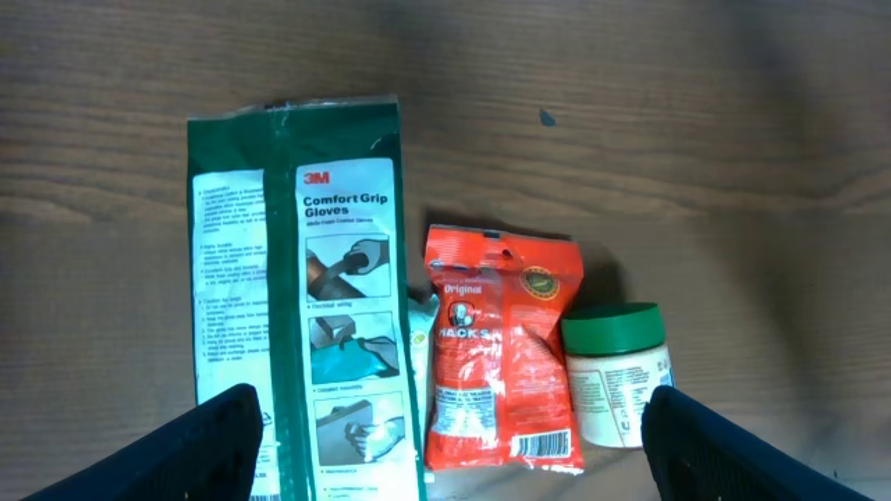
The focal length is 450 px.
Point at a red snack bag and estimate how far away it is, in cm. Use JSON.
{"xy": [506, 276], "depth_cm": 30.2}
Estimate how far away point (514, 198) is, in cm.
34.0
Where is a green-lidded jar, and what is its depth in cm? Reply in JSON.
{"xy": [614, 334], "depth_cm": 28.3}
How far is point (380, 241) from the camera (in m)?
0.276
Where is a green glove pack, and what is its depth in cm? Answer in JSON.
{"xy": [295, 164], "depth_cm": 28.1}
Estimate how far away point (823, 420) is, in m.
0.383
